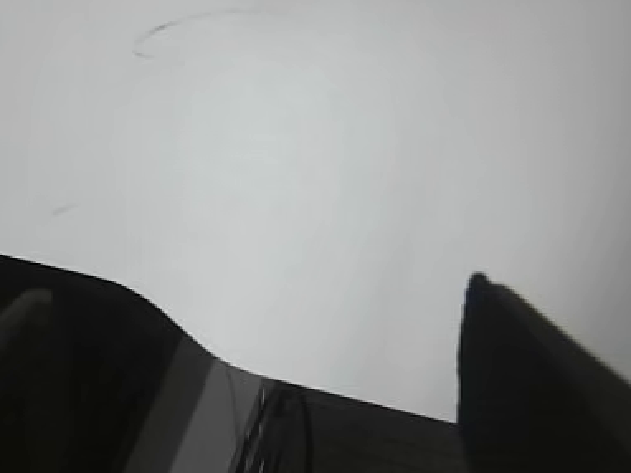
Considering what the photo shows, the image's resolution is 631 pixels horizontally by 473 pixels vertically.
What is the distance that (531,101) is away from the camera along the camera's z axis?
10.25 inches

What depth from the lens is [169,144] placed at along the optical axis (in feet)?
0.899

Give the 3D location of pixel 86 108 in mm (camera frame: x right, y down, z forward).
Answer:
(-78, -44, 270)

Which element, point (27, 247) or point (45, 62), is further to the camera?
point (27, 247)

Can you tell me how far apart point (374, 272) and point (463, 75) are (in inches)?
3.01

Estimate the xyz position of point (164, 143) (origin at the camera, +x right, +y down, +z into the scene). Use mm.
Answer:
(-52, -32, 274)

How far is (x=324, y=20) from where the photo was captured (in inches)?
9.94

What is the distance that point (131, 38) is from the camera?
25.9 centimetres

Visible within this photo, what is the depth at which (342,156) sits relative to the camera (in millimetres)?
272

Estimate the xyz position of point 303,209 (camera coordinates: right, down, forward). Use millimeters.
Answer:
(-4, -9, 282)

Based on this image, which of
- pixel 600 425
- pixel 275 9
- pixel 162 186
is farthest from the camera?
pixel 162 186

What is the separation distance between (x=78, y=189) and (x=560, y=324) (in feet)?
0.580

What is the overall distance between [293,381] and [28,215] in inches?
4.56

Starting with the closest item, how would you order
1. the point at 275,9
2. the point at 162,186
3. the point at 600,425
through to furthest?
the point at 600,425 → the point at 275,9 → the point at 162,186

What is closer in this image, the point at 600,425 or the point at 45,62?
the point at 600,425

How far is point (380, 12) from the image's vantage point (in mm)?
251

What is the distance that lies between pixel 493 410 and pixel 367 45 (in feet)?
0.544

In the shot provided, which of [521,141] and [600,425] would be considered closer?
[600,425]

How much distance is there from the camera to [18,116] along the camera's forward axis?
0.273 m

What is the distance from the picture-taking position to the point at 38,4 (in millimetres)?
255

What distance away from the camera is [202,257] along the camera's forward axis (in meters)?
0.292

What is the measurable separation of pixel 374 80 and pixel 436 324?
9.3cm

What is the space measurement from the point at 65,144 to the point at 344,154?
0.097 metres
